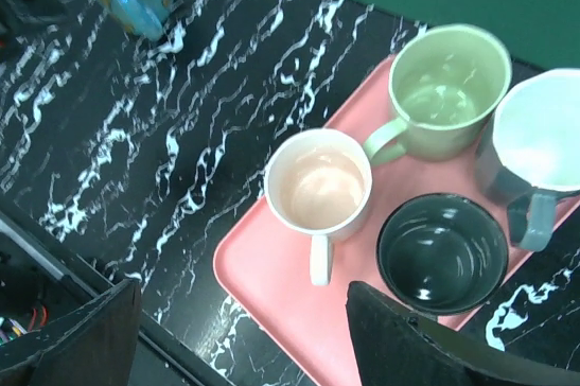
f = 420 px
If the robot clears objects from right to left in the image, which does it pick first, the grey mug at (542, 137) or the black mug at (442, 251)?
the grey mug
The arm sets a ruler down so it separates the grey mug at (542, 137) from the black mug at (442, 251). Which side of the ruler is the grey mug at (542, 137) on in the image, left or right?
right
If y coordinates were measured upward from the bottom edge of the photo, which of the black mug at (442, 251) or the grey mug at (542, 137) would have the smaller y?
the black mug
